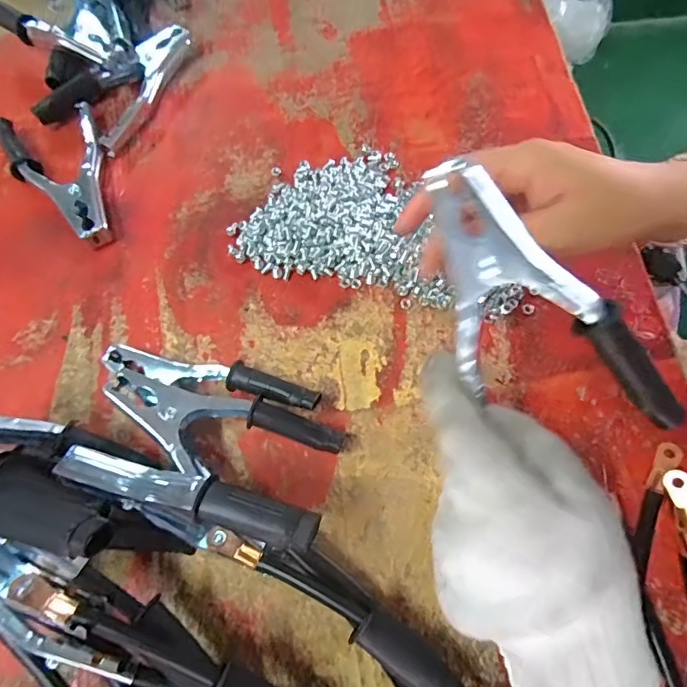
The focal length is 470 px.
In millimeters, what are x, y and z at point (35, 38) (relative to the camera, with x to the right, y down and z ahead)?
(-270, -268, 411)

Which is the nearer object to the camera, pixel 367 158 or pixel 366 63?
pixel 367 158

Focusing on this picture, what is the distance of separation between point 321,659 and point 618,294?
0.32m

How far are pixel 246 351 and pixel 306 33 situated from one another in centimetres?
33.1

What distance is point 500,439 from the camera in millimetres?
200

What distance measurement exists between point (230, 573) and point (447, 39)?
490 millimetres

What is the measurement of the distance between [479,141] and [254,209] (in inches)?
8.00

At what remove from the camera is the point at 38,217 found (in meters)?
0.38

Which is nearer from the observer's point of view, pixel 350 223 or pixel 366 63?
pixel 350 223

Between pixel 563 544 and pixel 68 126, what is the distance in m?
0.48

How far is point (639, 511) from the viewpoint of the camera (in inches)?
11.61

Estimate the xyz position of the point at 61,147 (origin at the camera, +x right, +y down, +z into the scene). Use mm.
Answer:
(-247, -171, 409)

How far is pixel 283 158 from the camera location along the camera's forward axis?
0.40 meters

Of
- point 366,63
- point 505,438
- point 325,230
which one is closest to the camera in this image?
point 505,438

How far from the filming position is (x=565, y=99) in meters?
0.42

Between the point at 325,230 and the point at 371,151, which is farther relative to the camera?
the point at 371,151

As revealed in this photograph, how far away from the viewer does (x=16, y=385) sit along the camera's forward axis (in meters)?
0.33

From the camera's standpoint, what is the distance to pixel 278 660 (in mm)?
270

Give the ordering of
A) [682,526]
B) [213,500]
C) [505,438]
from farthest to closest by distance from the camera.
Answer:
[682,526], [213,500], [505,438]

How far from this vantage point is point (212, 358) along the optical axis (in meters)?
0.33

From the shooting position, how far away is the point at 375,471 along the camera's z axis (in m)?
0.31

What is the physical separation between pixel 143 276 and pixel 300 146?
0.17 m

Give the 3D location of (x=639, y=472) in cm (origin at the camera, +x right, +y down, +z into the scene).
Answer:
(19.0, 8.3, 30.1)
